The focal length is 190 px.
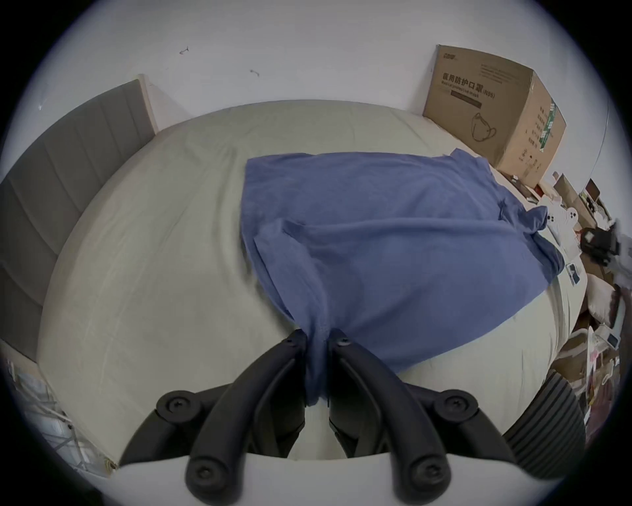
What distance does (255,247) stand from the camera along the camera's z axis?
18.4 centimetres

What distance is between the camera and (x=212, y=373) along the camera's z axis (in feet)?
0.386

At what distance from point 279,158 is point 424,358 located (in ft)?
1.099

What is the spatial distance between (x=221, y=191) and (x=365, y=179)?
217mm

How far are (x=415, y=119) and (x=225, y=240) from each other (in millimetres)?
930

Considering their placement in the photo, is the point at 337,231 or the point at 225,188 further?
the point at 225,188

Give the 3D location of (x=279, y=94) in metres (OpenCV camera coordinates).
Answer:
(-0.178, -0.767, 0.678)

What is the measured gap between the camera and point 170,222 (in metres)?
0.211

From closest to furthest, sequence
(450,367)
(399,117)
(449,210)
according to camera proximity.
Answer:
1. (450,367)
2. (449,210)
3. (399,117)

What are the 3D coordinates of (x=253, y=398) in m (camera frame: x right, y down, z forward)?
(-0.022, 0.050, 0.050)

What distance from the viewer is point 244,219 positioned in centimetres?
20.7

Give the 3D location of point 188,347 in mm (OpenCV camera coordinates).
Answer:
(-113, 83, 127)

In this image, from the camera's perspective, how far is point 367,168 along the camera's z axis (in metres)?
0.285

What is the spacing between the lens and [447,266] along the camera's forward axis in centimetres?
17.8

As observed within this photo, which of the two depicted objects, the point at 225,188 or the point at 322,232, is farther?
the point at 225,188

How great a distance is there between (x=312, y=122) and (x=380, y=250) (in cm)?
45.3

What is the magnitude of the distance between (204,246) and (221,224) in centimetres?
3.5

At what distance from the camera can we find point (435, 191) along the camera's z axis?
26.1 centimetres

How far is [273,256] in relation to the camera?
0.173m

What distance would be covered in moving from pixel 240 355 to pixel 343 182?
24.7 centimetres

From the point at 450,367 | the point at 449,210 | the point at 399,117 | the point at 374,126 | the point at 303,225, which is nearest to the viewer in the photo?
the point at 450,367

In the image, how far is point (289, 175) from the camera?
26.2 centimetres

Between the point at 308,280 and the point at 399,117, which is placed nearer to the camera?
the point at 308,280
